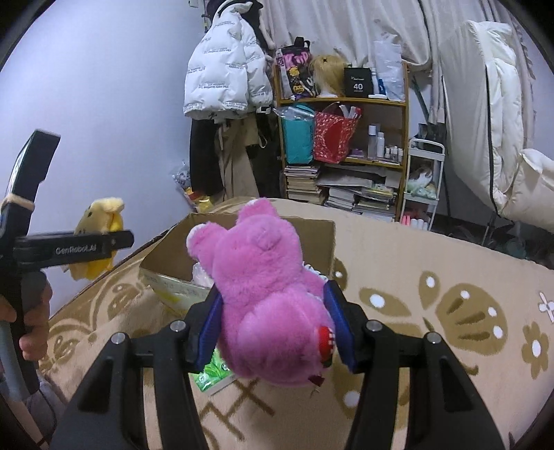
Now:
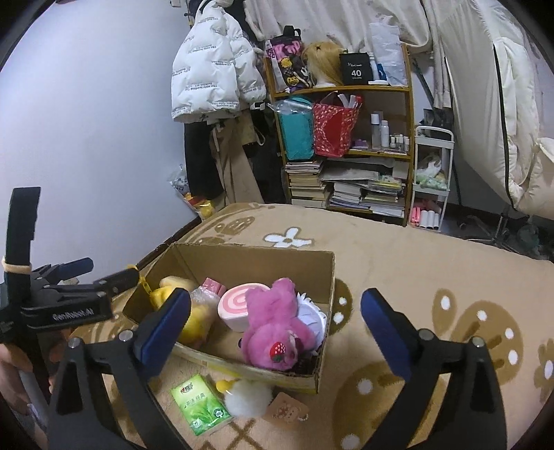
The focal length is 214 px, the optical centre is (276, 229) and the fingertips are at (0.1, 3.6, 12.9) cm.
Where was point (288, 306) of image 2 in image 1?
[293, 250]
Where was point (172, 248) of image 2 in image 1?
[188, 218]
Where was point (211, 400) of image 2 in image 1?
[219, 356]
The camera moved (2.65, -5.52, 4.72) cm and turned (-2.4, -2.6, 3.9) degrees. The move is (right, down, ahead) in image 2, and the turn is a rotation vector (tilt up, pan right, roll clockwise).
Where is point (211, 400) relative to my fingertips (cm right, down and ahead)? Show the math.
Same point in image 1: (219, 356)
Lens distortion: too large to triangulate
Depth by eye ≈ 18.3 cm
Right of the camera ≈ -7.6 cm
Down from the camera ≈ 20.2 cm
From the fingertips = (right, down, depth) - fingertips = (-7.6, 20.2, 18.3) - (0.1, 3.6, 12.9) = (-7.7, 16.6, 5.4) cm
Between the fingers? no
